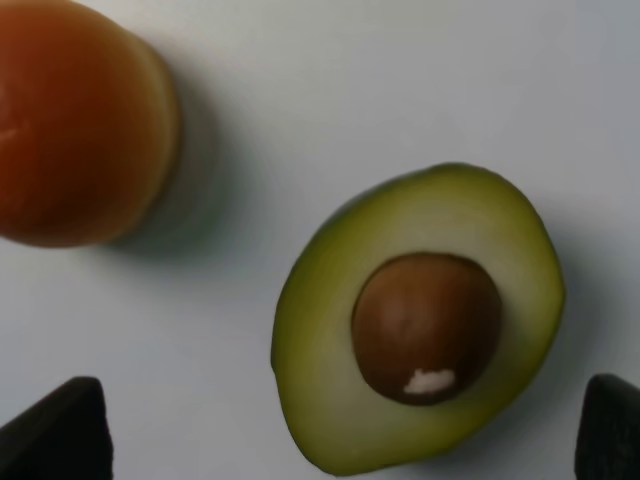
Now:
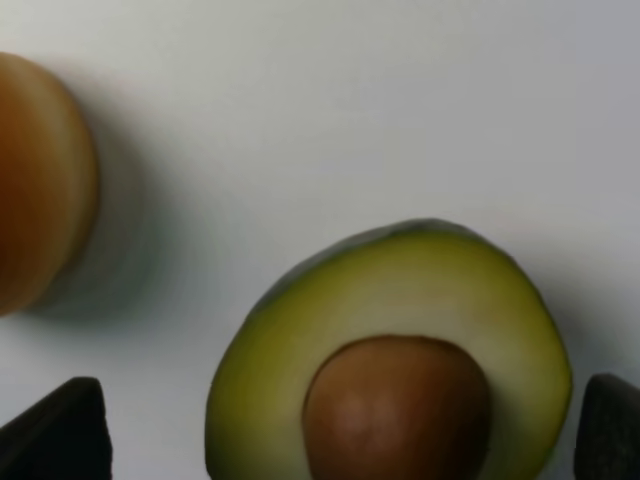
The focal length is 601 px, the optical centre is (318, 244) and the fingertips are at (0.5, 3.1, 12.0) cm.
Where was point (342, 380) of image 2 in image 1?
[389, 285]
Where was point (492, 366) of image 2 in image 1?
[503, 281]
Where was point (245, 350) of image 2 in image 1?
[309, 259]
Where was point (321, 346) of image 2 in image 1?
[370, 260]
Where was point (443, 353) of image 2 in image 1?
[465, 267]
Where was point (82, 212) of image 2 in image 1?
[170, 159]
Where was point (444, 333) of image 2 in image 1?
[467, 252]
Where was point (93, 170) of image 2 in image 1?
[178, 127]
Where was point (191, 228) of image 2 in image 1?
[256, 177]
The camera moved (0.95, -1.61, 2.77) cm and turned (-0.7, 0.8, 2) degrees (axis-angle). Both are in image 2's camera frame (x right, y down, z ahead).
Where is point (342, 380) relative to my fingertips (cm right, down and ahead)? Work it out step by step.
Match in image 1: (389, 285)
Lens distortion: small
Corrected for the turn = (389, 285) rotated by (0.7, -0.8, -2) degrees = (382, 275)
Shift in y = 275 − 380 = -105 px
Pixels from centre = 275 − 244 = 31 px
Depth = (focal length × move down − pixels from centre × move ahead) ÷ shift = (601 × (-1.61) − 31 × 2.77) ÷ (-105) = (-967.61 − 85.87) ÷ (-105) = -1053.48 ÷ (-105) = 10.0 cm
Right of the camera = (x − centre x) × depth ÷ focal length = (342 − 318) × 10.0 ÷ 601 = 0.4 cm
Down from the camera = (y − centre y) × depth ÷ focal length = (380 − 244) × 10.0 ÷ 601 = 2.3 cm
From the fingertips = (right, down, depth) − fingertips = (0.4, 2.3, 10.0) − (0.5, 3.1, 12.0) = (-0.1, -0.8, -2.0) cm
Would closing now pinch that exact spot? maybe
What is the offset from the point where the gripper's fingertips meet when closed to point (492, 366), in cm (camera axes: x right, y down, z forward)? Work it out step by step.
Match in image 1: (503, 281)
Lens distortion: small
Corrected for the turn = (503, 281) rotated by (0.7, -0.8, -2) degrees = (495, 267)
Shift in y = 267 − 366 = -99 px
Pixels from centre = 267 − 244 = 23 px
Depth = (focal length × move down − pixels from centre × move ahead) ÷ shift = (601 × (-1.61) − 23 × 2.77) ÷ (-99) = (-967.61 − 63.71) ÷ (-99) = -1031.32 ÷ (-99) = 10.4 cm
Right of the camera = (x − centre x) × depth ÷ focal length = (492 − 318) × 10.4 ÷ 601 = 3.0 cm
Down from the camera = (y − centre y) × depth ÷ focal length = (366 − 244) × 10.4 ÷ 601 = 2.1 cm
From the fingertips = (right, down, depth) − fingertips = (3.0, 2.1, 10.4) − (0.5, 3.1, 12.0) = (2.5, -1.0, -1.6) cm
Would closing now pinch that exact spot? maybe
